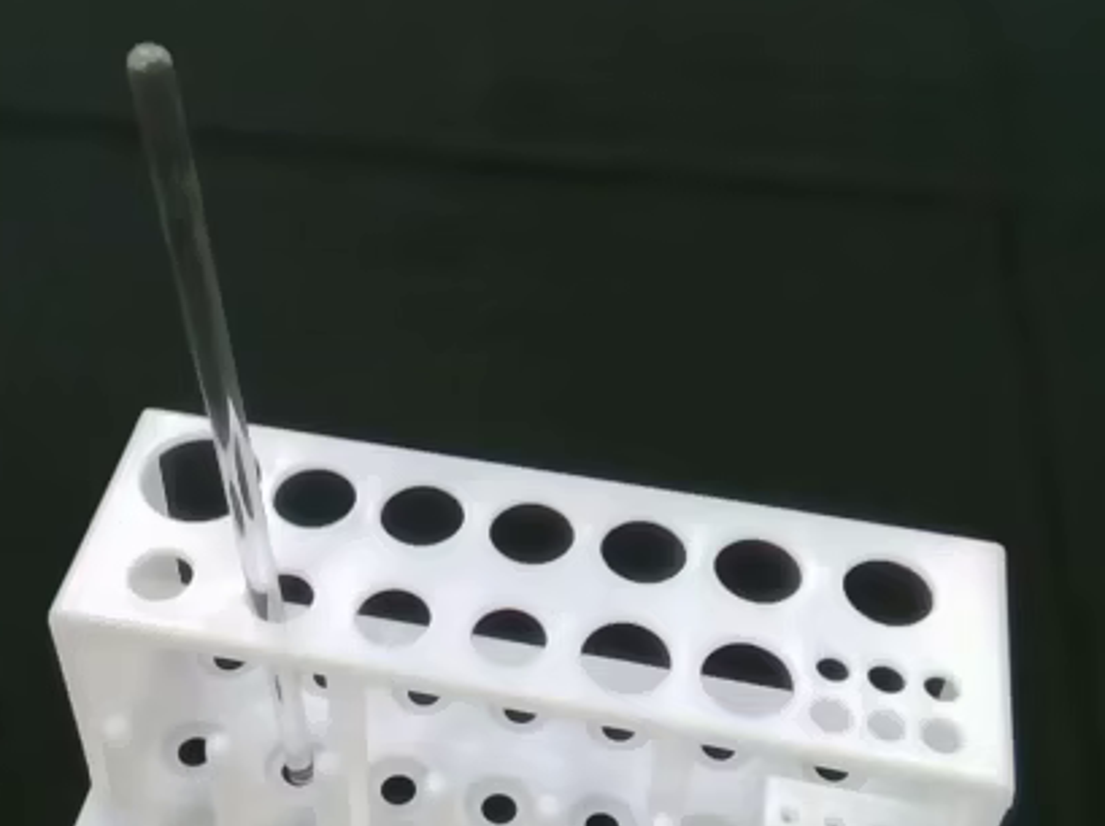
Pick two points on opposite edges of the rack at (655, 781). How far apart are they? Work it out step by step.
Real span ≈ 22.7 cm
Edges: (59, 658), (1009, 809)
Span in the image = √((1009 − 59)² + (809 − 658)²) = 962 px
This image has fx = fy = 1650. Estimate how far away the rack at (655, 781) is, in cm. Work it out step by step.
Depth = focal length × real span / span in the image = 1650 × 22.7 / 962 = 38.9 cm
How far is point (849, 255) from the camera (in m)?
0.624
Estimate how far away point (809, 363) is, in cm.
58.3
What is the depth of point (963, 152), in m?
0.668
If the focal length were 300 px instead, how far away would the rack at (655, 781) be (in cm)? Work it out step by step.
Depth = focal length × real span / span in the image = 300 × 22.7 / 962 = 7.1 cm
